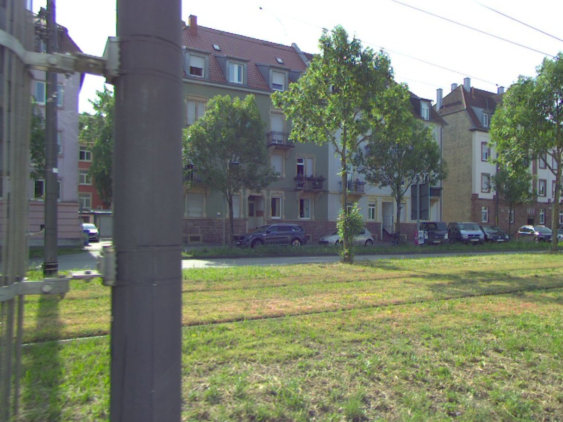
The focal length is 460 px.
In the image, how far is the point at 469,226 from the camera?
3379 centimetres

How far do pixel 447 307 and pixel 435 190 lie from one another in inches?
1643

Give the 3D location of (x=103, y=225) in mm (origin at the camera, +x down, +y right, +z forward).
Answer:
(60, -788, 2050)

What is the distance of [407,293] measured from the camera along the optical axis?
27.2 ft

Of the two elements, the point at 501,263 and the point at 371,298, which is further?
the point at 501,263

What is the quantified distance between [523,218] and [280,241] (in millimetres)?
40717

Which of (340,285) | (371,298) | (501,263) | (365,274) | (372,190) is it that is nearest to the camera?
(371,298)

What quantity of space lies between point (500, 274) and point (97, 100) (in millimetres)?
11184

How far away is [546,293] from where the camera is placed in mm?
8209

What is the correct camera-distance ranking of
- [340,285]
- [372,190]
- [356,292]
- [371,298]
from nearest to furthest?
1. [371,298]
2. [356,292]
3. [340,285]
4. [372,190]

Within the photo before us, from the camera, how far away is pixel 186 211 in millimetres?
35299

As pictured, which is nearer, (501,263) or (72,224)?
(501,263)

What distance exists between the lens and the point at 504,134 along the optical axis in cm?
2600

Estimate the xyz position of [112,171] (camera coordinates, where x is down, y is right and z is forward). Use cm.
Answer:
(-16, -72, 198)

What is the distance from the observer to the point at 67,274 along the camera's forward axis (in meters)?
11.6

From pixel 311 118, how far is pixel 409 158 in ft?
71.6

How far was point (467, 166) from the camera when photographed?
51.1 m

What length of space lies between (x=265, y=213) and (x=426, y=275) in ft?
90.7

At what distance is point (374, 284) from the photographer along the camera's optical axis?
9617 millimetres

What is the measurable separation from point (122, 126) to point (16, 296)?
7.23 m

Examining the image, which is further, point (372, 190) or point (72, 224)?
point (372, 190)

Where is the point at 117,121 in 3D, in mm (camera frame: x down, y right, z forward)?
(-364, -692, 1963)

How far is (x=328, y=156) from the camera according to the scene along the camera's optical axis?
135 ft
